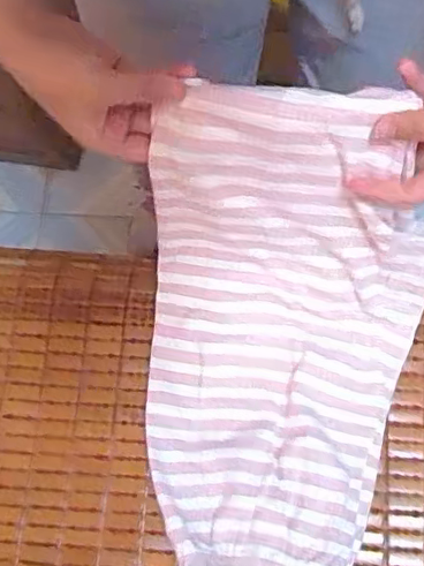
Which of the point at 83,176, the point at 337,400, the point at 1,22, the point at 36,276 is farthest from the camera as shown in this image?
the point at 83,176

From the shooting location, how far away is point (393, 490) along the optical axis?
0.510 meters

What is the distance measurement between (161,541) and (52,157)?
805 mm

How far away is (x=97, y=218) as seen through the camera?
116.4cm

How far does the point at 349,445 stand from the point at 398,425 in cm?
5.0

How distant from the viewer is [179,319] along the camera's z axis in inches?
21.56

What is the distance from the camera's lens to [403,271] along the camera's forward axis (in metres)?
0.493

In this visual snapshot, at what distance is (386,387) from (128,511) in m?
0.232

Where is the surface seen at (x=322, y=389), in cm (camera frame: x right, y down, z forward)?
(8.9, 8.6, 51.7)

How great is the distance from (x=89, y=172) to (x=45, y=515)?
788mm

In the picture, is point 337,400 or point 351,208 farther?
point 337,400

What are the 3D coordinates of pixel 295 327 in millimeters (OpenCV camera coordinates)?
(70, 38, 537)

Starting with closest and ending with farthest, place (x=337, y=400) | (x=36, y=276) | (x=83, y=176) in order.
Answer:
(x=337, y=400) < (x=36, y=276) < (x=83, y=176)

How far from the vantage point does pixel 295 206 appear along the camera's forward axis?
1.492ft

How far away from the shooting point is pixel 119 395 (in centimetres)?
54.1

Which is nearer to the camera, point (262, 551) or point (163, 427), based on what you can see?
point (262, 551)

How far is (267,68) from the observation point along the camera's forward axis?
0.634 meters

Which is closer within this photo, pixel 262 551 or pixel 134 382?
pixel 262 551

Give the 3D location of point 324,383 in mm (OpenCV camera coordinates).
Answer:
(91, 81, 518)

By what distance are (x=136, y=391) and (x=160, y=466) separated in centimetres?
7.0

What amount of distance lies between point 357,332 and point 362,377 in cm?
3.7

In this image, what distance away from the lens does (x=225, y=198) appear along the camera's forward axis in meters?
0.457

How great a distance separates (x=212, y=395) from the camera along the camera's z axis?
1.731 feet
